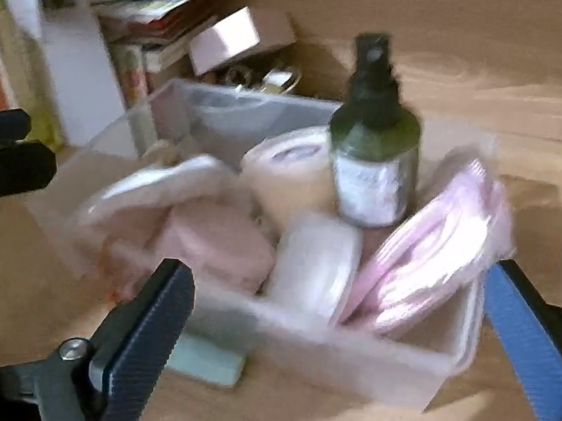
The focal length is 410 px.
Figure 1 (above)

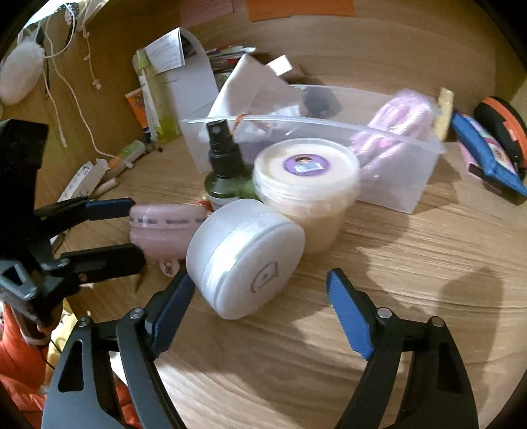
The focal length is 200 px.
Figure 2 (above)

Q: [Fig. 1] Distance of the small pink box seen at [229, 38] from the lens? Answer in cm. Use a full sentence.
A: The estimated depth of the small pink box seen at [229, 38] from the camera is 32.2 centimeters.
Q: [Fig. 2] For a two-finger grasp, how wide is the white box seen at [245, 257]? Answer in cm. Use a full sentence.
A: The white box seen at [245, 257] measures 5.5 centimeters across.
